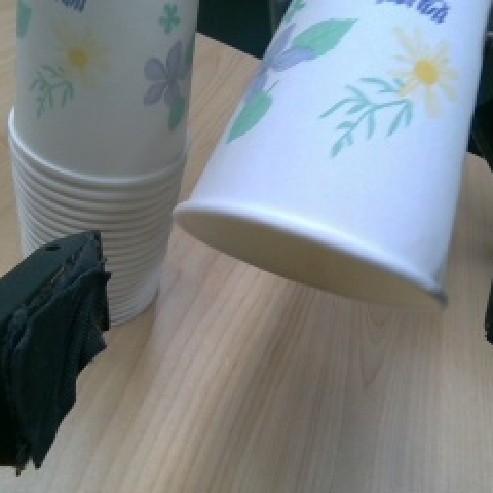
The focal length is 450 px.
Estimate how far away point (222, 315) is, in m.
0.261
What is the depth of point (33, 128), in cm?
15.6
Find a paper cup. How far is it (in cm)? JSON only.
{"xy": [323, 200], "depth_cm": 8.3}
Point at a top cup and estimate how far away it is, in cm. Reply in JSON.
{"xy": [103, 50], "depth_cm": 13.5}
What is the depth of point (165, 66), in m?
0.147
